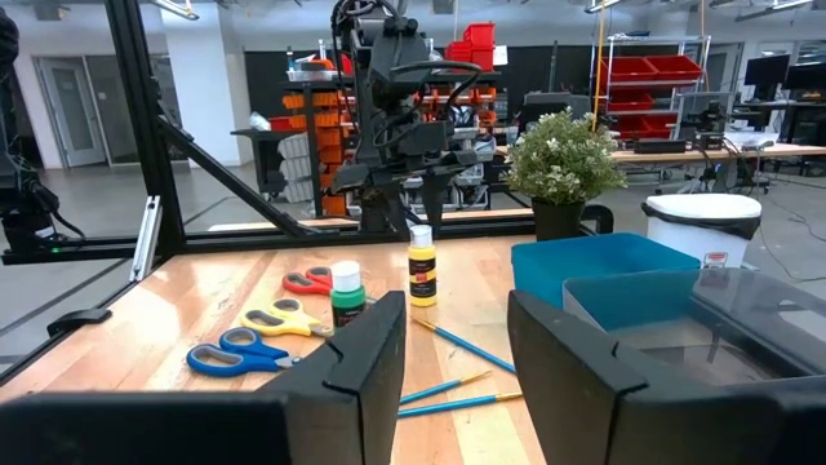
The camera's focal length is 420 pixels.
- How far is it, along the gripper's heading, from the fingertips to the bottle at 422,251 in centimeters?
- Looks like 37.2 centimeters.
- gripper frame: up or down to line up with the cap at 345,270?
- Move the gripper down.
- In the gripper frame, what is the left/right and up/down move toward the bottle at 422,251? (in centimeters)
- It's 0.3 centimeters left and 13.9 centimeters down.
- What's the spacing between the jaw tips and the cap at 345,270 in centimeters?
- Approximately 29.3 centimeters.
